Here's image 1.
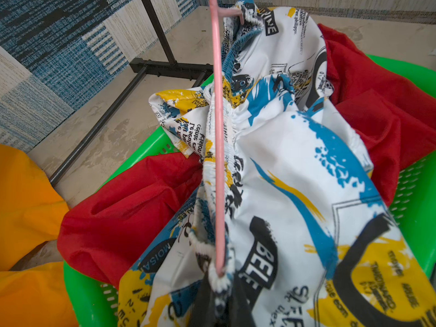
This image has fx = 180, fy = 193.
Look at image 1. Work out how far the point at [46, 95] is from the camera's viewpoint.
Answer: 468 mm
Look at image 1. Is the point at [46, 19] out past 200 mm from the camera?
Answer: yes
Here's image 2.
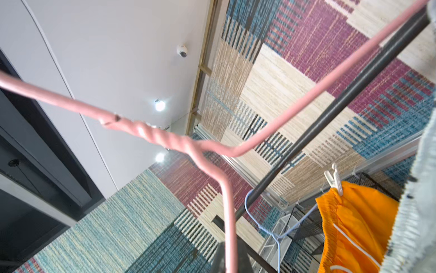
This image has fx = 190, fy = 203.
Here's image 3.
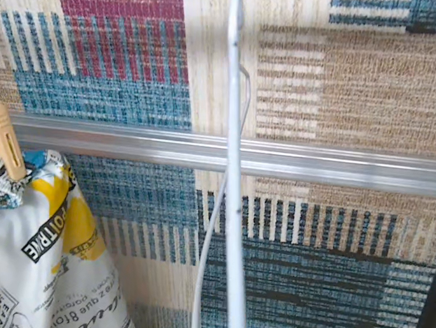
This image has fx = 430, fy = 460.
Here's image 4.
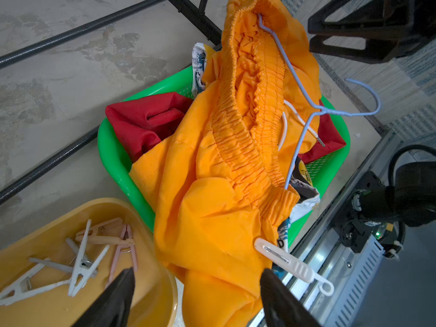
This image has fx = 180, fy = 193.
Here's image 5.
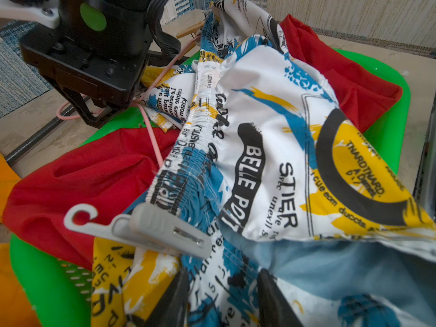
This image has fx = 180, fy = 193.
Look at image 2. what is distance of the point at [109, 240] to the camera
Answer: 623 mm
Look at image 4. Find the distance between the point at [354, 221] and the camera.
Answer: 387 mm
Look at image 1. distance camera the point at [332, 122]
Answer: 142 mm
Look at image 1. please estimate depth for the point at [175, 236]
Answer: 155 mm
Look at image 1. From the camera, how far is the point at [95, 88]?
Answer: 522 mm
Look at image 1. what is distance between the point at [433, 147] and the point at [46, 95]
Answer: 697 mm
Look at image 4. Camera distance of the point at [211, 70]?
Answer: 252 mm
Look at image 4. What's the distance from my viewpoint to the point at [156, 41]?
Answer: 356 mm
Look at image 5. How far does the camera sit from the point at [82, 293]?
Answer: 133 mm
